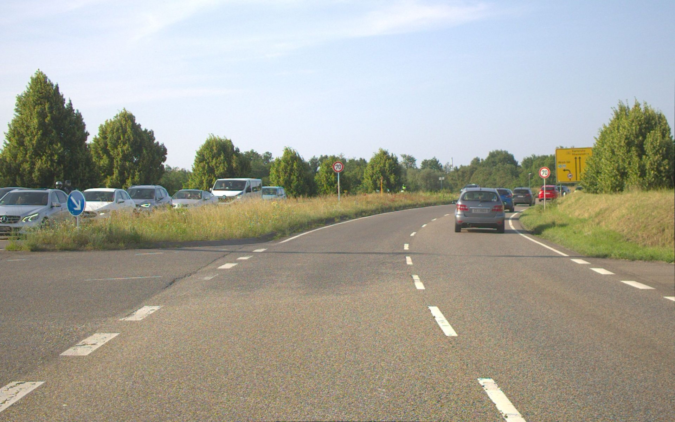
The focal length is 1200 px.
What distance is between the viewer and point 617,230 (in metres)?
35.3

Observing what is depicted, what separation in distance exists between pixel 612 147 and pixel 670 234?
4486 cm

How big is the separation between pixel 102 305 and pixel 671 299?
26.3 ft

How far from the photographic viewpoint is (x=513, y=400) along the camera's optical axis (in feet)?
28.9

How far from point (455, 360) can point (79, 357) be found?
3.35 metres

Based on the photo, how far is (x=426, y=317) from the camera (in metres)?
14.4

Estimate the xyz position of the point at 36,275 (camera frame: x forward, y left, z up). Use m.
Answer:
(20.36, 5.05, -1.16)

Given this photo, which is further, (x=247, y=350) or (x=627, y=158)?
(x=627, y=158)

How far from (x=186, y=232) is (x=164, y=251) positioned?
3.20m

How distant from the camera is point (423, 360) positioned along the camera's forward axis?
35.3 ft

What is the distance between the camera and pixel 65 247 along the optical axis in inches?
1075

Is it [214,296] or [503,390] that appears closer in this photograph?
[503,390]

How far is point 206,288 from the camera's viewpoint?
1807 centimetres

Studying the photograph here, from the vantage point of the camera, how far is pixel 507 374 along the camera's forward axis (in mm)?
10021

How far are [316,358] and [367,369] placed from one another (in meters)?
0.79

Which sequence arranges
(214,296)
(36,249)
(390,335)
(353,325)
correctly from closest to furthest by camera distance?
(390,335) < (353,325) < (214,296) < (36,249)

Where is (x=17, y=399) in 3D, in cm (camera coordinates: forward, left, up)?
(857, 226, -136)

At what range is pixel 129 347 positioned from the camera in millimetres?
11369

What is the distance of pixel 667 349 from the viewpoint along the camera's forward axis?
1172cm

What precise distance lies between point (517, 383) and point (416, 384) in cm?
84

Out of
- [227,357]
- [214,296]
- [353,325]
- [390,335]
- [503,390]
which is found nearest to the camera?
[503,390]

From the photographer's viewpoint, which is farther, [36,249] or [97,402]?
[36,249]

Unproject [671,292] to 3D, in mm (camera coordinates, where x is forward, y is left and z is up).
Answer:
(18657, -5211, -1312)
